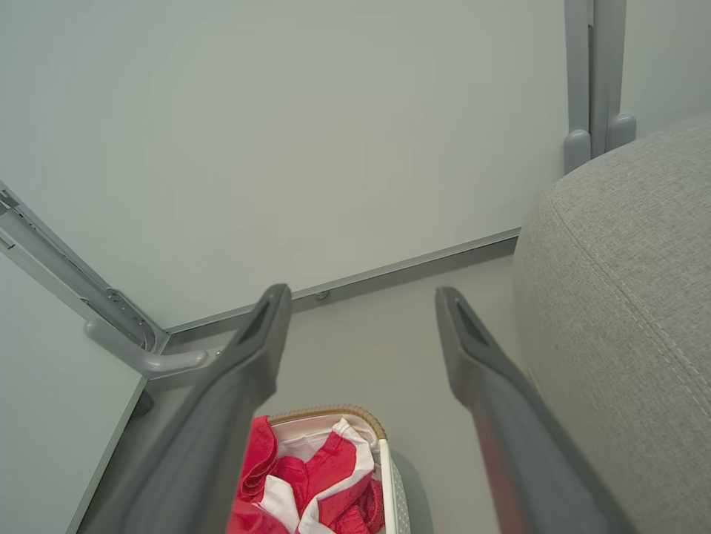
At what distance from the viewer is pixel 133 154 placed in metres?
0.59

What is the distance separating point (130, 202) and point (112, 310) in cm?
29.4

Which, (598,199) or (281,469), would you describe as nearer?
(598,199)

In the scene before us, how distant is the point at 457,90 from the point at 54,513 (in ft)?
2.97

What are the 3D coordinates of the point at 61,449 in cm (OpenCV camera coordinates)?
(-49.2, 30.7, 58.1)

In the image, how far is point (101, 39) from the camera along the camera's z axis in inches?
18.90

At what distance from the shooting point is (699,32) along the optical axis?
1.558ft

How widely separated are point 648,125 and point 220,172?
0.70 m

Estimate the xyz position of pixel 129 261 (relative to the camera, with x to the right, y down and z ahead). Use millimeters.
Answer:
(-473, -11, 744)

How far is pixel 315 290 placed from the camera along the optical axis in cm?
79.3

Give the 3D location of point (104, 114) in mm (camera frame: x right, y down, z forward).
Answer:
(-394, -239, 550)

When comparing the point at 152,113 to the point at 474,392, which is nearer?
the point at 474,392

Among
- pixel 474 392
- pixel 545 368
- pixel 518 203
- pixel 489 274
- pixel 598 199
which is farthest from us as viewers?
pixel 489 274

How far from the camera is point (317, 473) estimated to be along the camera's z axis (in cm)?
48.3

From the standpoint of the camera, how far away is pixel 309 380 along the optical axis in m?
0.70

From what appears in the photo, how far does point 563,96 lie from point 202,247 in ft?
2.23

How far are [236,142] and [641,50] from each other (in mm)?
608

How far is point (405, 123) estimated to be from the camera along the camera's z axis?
56.4cm

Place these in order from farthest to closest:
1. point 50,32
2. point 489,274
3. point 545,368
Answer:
point 489,274, point 50,32, point 545,368

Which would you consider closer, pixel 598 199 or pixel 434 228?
pixel 598 199

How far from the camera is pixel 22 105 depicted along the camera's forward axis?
1.752 ft

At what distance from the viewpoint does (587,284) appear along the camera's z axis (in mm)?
272

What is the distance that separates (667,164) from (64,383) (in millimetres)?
875
